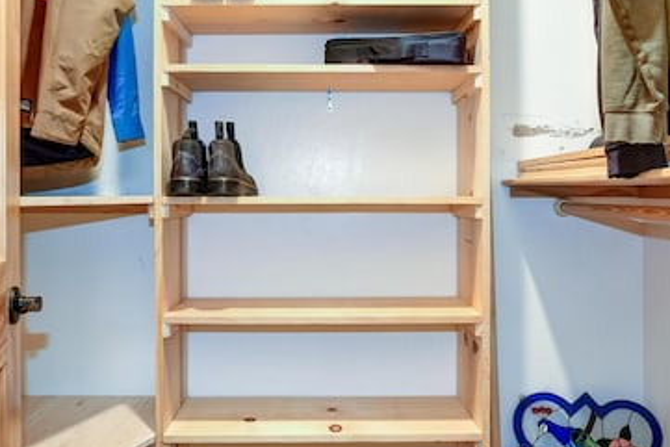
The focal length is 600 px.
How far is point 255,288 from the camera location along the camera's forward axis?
1777 millimetres

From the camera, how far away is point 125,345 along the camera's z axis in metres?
1.77

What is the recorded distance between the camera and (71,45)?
131 cm

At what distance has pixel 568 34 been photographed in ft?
5.87

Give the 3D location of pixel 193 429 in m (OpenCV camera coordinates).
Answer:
(-0.36, 0.51, 1.52)

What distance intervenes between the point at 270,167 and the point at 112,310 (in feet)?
2.06

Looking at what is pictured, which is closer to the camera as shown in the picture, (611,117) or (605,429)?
(611,117)

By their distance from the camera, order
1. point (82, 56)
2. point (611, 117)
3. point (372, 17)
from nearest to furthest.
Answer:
point (611, 117)
point (82, 56)
point (372, 17)

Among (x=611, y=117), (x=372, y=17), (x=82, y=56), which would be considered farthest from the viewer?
(x=372, y=17)

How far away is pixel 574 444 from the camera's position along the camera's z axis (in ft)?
5.82

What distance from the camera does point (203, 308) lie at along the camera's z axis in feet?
5.18

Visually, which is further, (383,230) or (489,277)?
(383,230)

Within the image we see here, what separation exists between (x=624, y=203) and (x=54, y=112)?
134 cm

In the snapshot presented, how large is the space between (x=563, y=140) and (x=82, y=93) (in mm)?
1347

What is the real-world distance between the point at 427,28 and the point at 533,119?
1.43 ft

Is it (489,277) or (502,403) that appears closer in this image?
(489,277)

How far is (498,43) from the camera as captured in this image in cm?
179

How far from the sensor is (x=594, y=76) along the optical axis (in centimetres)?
180

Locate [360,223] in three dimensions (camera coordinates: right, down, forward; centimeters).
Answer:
(8, 0, 179)

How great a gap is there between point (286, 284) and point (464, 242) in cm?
53

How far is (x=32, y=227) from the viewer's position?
68.8 inches

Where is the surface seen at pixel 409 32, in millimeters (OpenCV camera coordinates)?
(211, -547, 1685)

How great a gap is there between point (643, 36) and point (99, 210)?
50.8 inches
